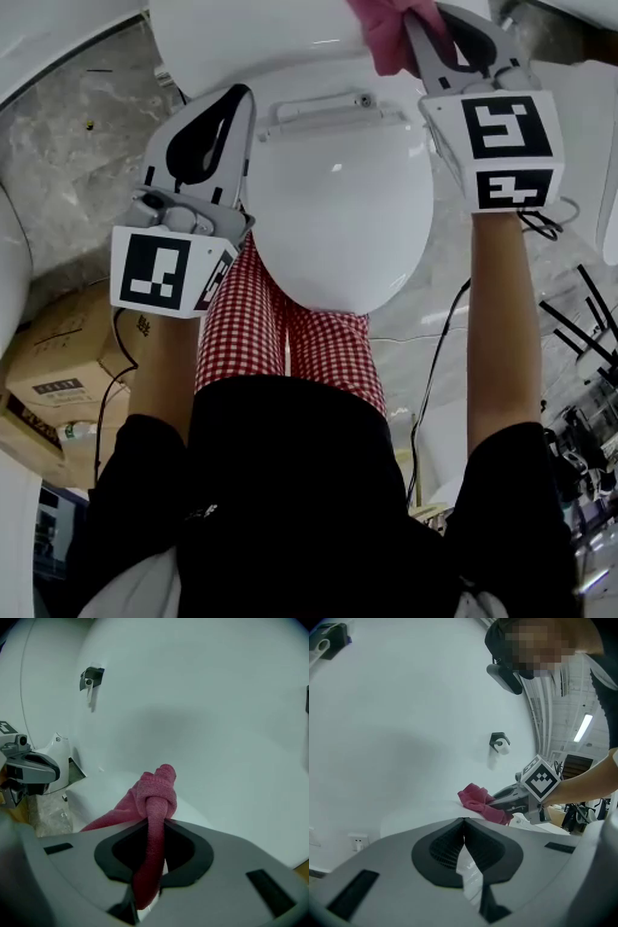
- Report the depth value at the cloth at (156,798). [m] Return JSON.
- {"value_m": 0.102}
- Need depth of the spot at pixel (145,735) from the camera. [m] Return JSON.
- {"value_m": 0.351}
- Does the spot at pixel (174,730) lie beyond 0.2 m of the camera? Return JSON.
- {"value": true}
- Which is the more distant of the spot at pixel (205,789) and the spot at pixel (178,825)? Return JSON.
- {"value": "spot at pixel (205,789)"}
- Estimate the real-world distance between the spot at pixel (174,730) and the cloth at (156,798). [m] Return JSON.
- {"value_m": 0.256}
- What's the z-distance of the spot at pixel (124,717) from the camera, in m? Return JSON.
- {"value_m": 0.380}
